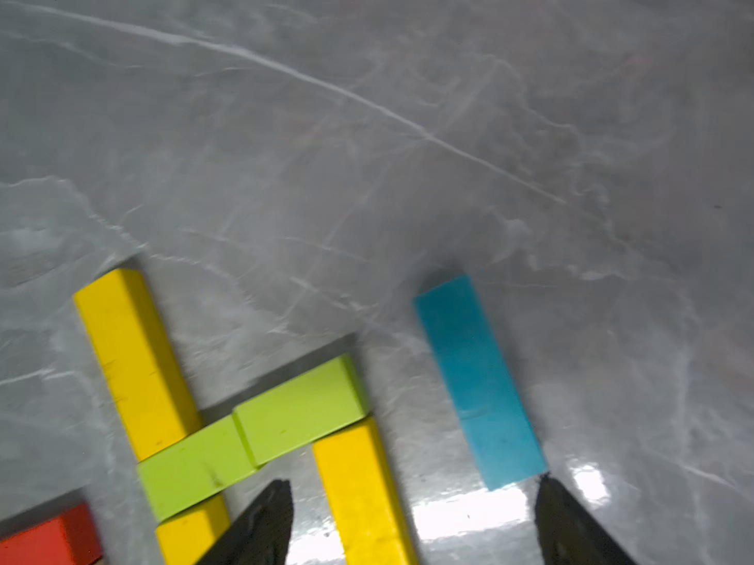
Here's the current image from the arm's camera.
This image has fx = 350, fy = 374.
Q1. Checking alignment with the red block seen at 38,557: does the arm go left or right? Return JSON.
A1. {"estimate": "left"}

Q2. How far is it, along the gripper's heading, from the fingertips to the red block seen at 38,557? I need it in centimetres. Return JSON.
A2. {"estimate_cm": 4.7}

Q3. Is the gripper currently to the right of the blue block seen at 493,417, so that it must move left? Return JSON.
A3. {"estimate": false}

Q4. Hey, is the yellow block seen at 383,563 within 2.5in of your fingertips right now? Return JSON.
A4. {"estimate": false}

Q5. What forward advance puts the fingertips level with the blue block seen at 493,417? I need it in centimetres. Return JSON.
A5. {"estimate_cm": 5.7}

